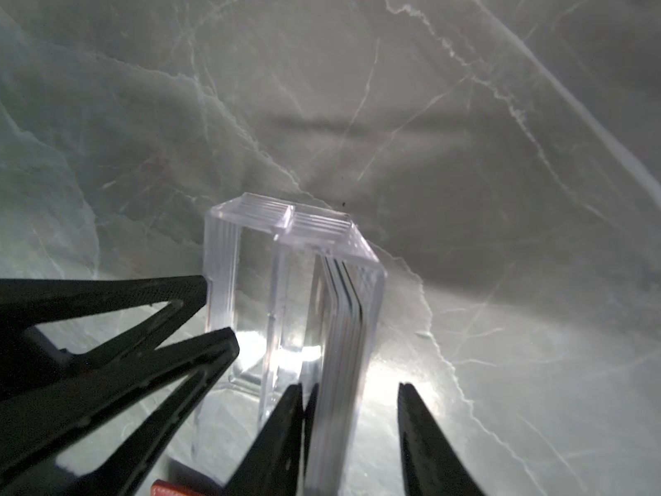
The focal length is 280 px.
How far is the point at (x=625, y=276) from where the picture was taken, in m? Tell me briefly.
From where the picture was taken, the point at (x=625, y=276) is about 0.105 meters away.
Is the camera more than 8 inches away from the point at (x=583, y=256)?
No.
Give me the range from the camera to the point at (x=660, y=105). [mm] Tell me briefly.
In this image, the depth of the point at (x=660, y=105) is roughly 92 millimeters.
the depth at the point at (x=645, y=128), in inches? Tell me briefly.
In camera coordinates, the point at (x=645, y=128) has a depth of 3.7 inches.
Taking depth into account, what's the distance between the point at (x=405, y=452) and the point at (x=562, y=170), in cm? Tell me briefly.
The 3D distance between the point at (x=405, y=452) and the point at (x=562, y=170) comes to 11.2 centimeters.
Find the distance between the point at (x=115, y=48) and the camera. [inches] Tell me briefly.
Measured from the camera, the point at (x=115, y=48) is 6.0 inches away.
